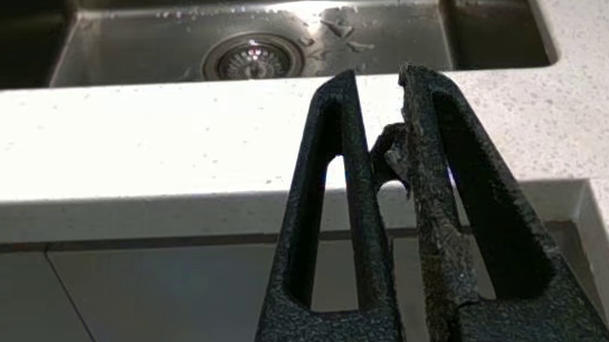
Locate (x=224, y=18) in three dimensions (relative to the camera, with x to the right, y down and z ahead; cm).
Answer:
(-10.1, -19.1, 89.4)

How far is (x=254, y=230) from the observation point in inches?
17.73

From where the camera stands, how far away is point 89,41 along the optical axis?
879 millimetres

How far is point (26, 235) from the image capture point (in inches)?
17.78

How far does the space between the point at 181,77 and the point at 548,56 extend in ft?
1.501

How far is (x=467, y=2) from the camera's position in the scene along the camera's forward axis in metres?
0.755

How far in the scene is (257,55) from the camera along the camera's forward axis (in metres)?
0.847

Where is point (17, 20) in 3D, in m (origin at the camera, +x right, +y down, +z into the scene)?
(-0.304, -0.160, 0.764)

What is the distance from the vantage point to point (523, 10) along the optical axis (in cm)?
55.7

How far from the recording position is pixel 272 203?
1.419 feet

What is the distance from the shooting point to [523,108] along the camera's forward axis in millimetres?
455

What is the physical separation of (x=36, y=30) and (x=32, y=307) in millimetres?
373

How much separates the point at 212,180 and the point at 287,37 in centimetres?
46.5

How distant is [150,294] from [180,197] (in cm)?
13.2

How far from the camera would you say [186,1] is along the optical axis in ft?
2.942

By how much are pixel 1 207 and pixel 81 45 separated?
1.562ft

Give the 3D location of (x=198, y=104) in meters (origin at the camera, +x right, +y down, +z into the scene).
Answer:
(-0.070, -0.044, 0.476)

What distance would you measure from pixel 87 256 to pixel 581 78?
35.2 cm
